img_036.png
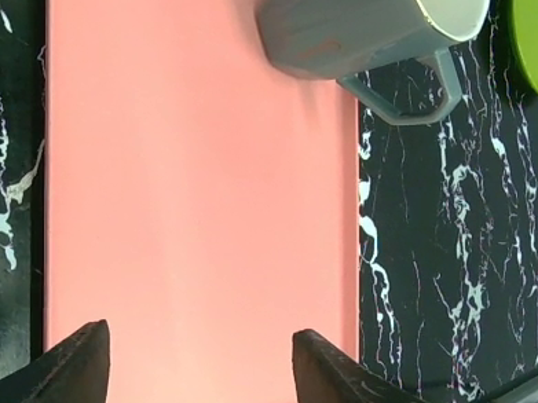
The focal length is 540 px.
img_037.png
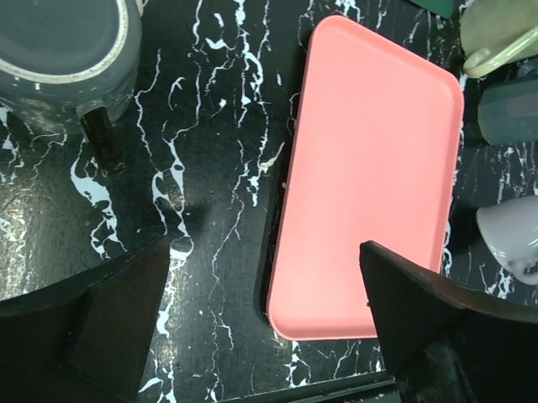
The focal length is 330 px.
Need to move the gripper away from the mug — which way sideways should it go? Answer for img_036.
left
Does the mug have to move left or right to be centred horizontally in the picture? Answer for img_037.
left
